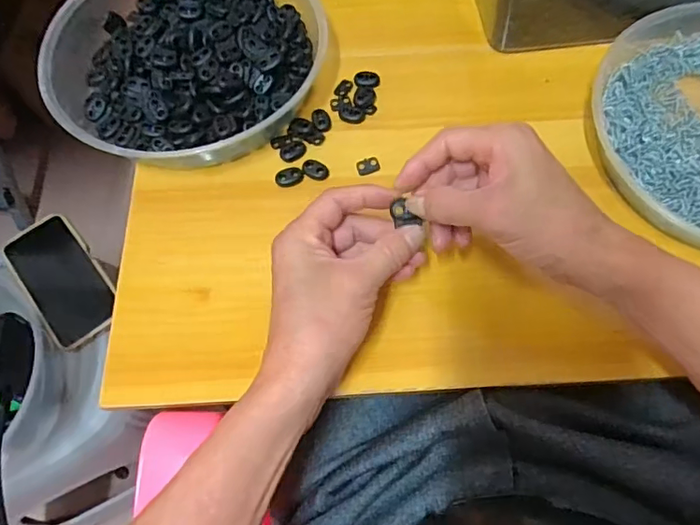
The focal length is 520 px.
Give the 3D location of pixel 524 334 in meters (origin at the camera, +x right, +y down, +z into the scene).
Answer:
(0.124, 0.052, 0.363)

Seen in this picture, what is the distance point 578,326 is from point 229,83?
331 mm

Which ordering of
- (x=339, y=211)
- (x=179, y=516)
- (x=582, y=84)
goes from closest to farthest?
(x=179, y=516) < (x=339, y=211) < (x=582, y=84)

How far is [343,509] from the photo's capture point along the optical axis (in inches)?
13.52

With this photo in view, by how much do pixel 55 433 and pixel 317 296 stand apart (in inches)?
16.71

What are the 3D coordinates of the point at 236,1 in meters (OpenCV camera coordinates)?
(-0.100, -0.234, 0.473)

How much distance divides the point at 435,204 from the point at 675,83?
0.280m

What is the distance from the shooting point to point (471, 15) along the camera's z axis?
0.479 m

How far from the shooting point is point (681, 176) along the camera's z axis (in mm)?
383

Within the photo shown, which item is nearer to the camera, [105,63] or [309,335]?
[309,335]

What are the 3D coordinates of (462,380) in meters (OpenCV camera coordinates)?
(0.077, 0.081, 0.353)

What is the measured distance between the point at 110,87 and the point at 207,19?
101mm

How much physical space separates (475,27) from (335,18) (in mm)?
130

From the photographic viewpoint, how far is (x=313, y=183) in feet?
1.377

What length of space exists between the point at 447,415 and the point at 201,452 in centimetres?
15.4

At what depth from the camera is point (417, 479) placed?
0.365 m

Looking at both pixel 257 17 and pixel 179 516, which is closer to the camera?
pixel 179 516

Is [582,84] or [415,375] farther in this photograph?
[582,84]

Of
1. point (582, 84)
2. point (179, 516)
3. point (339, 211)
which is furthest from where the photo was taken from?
point (582, 84)

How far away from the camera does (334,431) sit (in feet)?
1.350

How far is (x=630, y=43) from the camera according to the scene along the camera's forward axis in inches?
16.61

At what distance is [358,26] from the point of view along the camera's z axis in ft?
1.592

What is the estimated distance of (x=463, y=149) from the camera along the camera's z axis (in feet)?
1.048
